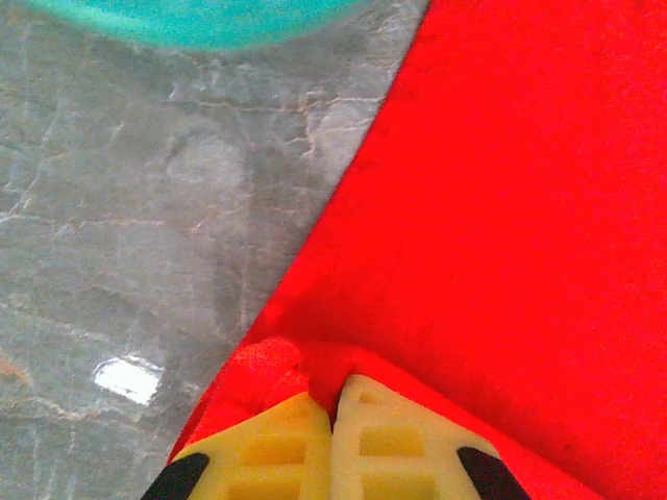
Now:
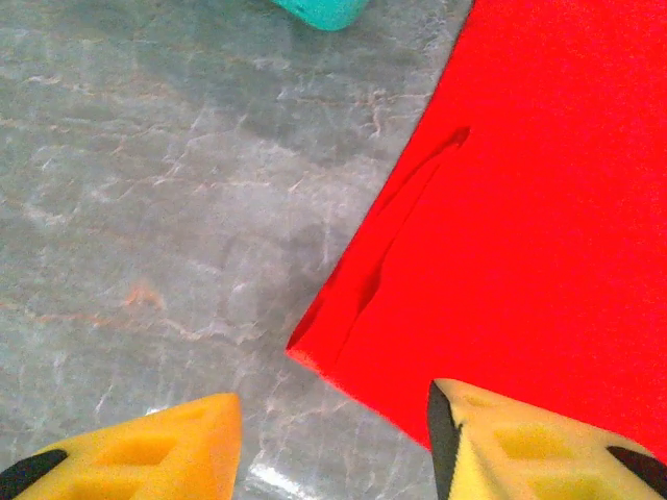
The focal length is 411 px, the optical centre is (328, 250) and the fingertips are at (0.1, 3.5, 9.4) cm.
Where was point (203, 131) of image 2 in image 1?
[61, 148]
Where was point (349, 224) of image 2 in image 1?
[274, 274]
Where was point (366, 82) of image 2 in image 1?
[296, 78]
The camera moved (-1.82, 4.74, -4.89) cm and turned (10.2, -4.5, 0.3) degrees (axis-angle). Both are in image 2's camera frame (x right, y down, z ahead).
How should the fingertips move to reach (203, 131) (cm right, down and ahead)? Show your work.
In image 1: (61, 148)
Lens distortion: small
With the camera's turn undone = (61, 148) rotated by (-10.2, 4.5, -0.3) degrees = (111, 227)
Disparity in y = 227 - 131 = 96 px
Pixels from centre = 227 - 250 = -23 px
Depth = (focal length * move down - pixels from centre * move ahead) / disparity = (411 * 4.74 - (-23) * (-4.89)) / 96 = (1948.14 - 112.47) / 96 = 1835.67 / 96 = 19.1 cm
Right of the camera = (x - centre x) * depth / focal length = (203 - 328) * 19.1 / 411 = -5.8 cm
Down from the camera = (y - centre y) * depth / focal length = (131 - 250) * 19.1 / 411 = -5.5 cm
From the fingertips = (right, down, depth) - fingertips = (-5.8, -5.5, 19.1) - (0.1, 3.5, 9.4) = (-5.9, -9.0, 9.7) cm
Would the fingertips close on that exact spot? no
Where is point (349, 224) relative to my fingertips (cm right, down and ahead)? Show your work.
In image 1: (274, 274)
Lens distortion: small
With the camera's turn undone = (274, 274) rotated by (-10.2, 4.5, -0.3) degrees = (306, 349)
Disparity in y = 349 - 224 = 125 px
Pixels from centre = 349 - 250 = 99 px
Depth = (focal length * move down - pixels from centre * move ahead) / disparity = (411 * 4.74 - 99 * (-4.89)) / 125 = (1948.14 - (-484.11)) / 125 = 2432.25 / 125 = 19.5 cm
Right of the camera = (x - centre x) * depth / focal length = (349 - 328) * 19.5 / 411 = 1.0 cm
Down from the camera = (y - centre y) * depth / focal length = (224 - 250) * 19.5 / 411 = -1.2 cm
From the fingertips = (right, down, depth) - fingertips = (1.0, -1.2, 19.5) - (0.1, 3.5, 9.4) = (0.9, -4.7, 10.1) cm
Would the fingertips close on that exact spot? no
